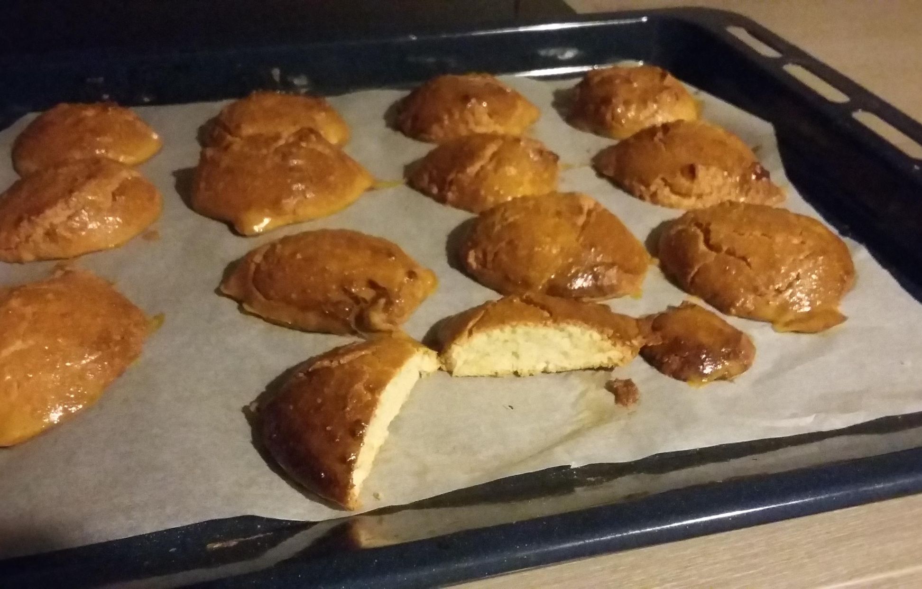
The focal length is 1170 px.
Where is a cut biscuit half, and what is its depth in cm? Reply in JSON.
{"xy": [537, 338], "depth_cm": 45.1}
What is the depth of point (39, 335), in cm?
44.2
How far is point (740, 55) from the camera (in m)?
0.587
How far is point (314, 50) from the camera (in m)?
0.578
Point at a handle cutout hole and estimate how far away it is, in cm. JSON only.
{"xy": [816, 83], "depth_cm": 62.7}
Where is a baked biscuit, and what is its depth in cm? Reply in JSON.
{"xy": [331, 283], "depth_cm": 46.8}
